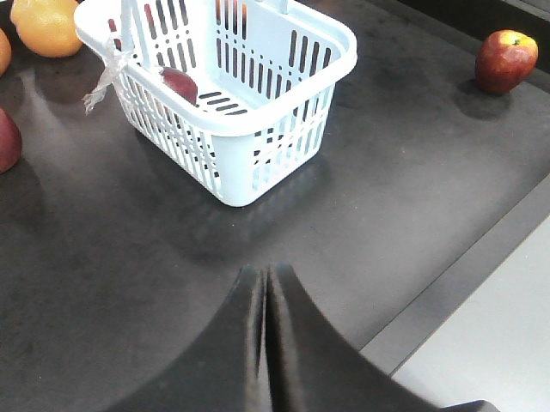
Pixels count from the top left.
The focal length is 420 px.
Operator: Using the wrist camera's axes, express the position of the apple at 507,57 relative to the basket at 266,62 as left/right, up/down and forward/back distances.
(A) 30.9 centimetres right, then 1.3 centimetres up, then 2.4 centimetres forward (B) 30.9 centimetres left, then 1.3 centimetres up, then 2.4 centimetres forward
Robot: A
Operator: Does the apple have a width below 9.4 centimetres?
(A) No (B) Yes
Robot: B
